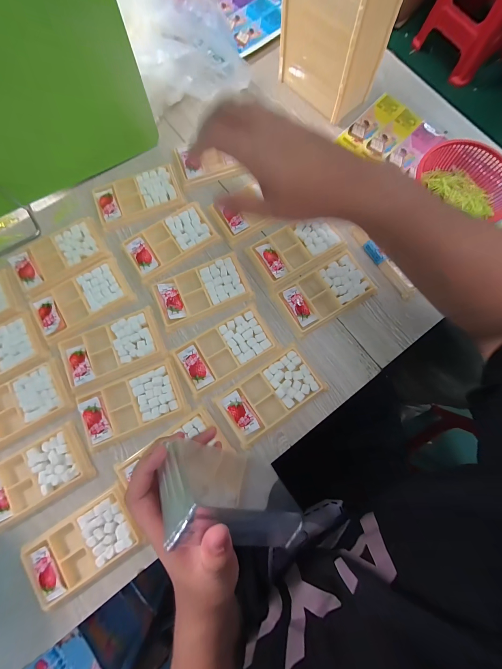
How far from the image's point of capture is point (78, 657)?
1.290 ft

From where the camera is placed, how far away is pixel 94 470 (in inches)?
13.01

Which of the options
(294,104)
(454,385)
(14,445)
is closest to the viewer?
(14,445)

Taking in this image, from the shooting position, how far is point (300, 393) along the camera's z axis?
0.334m

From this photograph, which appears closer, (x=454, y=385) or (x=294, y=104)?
(x=294, y=104)

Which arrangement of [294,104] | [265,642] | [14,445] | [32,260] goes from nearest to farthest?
1. [265,642]
2. [14,445]
3. [32,260]
4. [294,104]

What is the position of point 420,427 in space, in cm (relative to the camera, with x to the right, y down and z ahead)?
(65.6, 36.1, 96.5)

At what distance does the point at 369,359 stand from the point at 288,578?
0.906 feet

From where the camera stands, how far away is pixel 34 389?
33.9 centimetres

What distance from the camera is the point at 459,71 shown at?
4.743 ft

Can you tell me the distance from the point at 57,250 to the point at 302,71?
0.496 meters

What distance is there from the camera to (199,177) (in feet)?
1.314

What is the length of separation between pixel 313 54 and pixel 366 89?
0.350 ft

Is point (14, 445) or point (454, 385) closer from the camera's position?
point (14, 445)

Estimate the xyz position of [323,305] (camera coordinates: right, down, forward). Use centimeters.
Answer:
(10.5, -4.2, 36.1)

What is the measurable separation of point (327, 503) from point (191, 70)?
70.0cm

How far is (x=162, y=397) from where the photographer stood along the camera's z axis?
336 mm

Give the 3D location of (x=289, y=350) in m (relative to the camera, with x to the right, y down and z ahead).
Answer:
(0.053, 0.023, 0.344)

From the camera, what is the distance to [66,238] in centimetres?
38.3

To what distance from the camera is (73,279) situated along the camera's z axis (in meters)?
0.370

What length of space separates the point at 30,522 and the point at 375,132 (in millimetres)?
782

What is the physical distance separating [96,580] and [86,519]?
70 millimetres

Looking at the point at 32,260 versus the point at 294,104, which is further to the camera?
the point at 294,104
